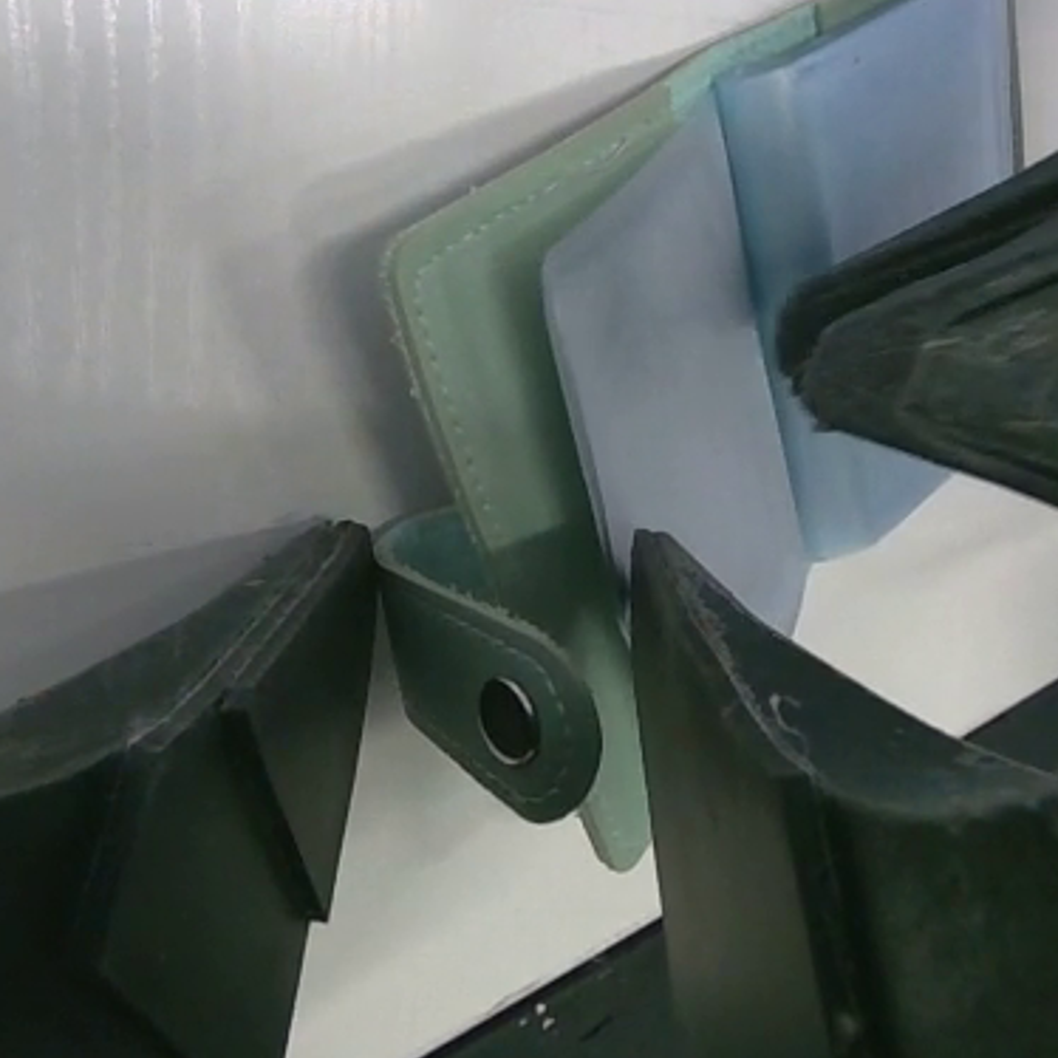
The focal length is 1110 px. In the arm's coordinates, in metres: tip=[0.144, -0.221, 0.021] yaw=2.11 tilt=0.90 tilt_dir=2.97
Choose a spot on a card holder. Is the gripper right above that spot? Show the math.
Card holder: at (499, 581)
Where the gripper would land: (493, 541)
Gap right in the image ≈ -0.003 m
Gap up in the image ≈ -0.003 m
Image right, in the arm's axes = (cos(yaw), sin(yaw)) = (cos(2.11), sin(2.11)) = (-0.513, 0.858)
Image up, in the arm's axes = (-sin(yaw), cos(yaw)) = (-0.858, -0.513)
Move = gap right × image right + gap up × image up = -0.003 × (-0.513, 0.858) + (-0.003) × (-0.858, -0.513) = (0.004, -0.001) m
Target = tip + move = (0.144, -0.221) + (0.004, -0.001) = (0.148, -0.222) m
Length of the move = √(0.004² + (-0.001)²) = 0.004 m
Lined up (within 0.02 m)? 0.004 < 0.02, so yes
